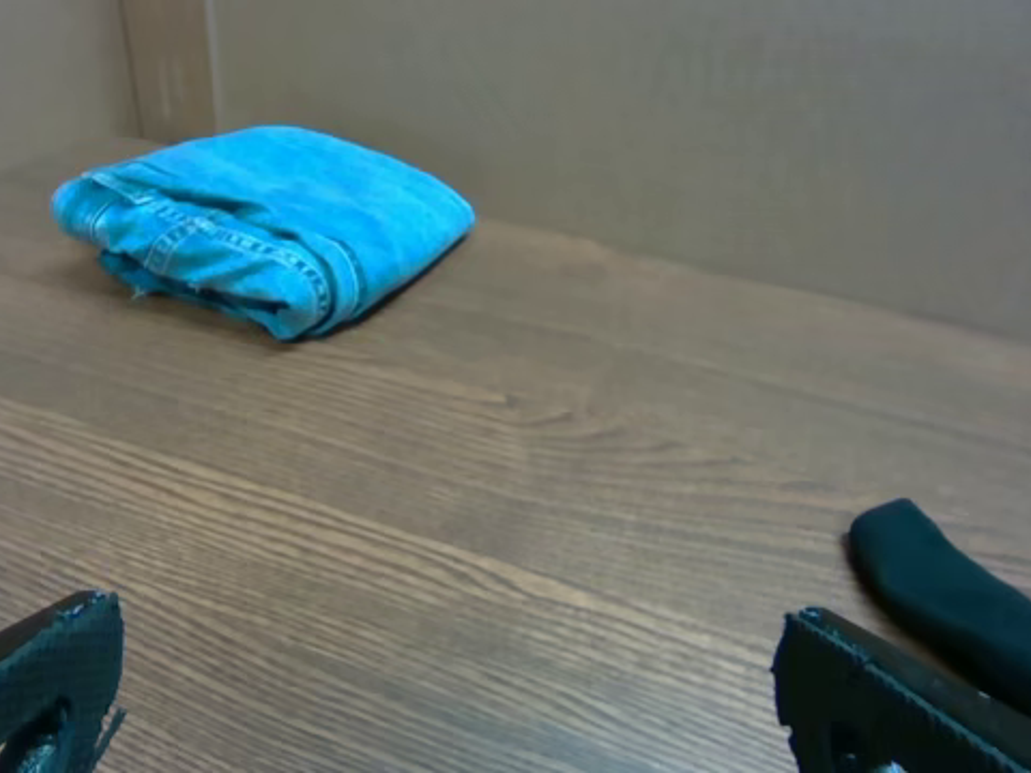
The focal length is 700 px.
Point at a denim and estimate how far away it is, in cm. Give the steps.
Position in the image: (265, 222)
Edges: (97, 168), (415, 274)
Size in the image = √((415 - 97)² + (274 - 168)²) = 335 px
Real size ≈ 21.3 cm
Distance = focal length × real size / size in the image = 700 × 21.3 / 335 = 44.5 cm
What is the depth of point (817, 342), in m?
0.508
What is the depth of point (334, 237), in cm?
43.5
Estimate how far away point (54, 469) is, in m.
0.327
